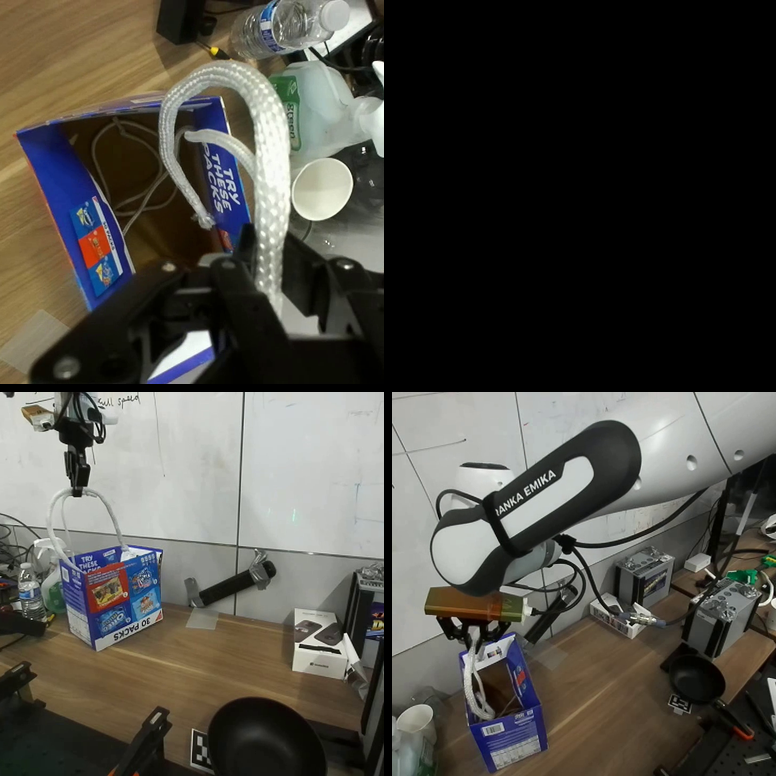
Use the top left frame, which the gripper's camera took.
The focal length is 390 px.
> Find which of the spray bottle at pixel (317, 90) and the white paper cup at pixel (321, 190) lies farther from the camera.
white paper cup
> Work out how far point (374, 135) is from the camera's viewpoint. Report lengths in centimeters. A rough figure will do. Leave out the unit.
39
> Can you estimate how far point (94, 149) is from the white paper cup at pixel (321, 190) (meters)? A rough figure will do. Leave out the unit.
0.32
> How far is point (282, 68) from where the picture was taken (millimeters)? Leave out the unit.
581
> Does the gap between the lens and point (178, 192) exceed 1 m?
No
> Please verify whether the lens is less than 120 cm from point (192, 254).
Yes
